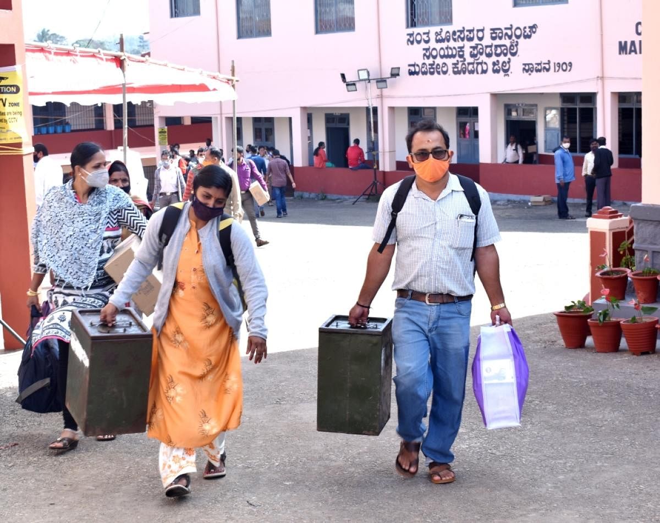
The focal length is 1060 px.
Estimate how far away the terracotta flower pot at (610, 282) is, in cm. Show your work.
Edges: (617, 267), (616, 300)
True size ≈ 28.9 cm
Size in pixels = sqrt((617 - 616)^2 + (300 - 267)^2) = 33 px
Distance from the camera = focal length * true size / size in pixels = 1060 * 28.9 / 33 = 928.3 cm
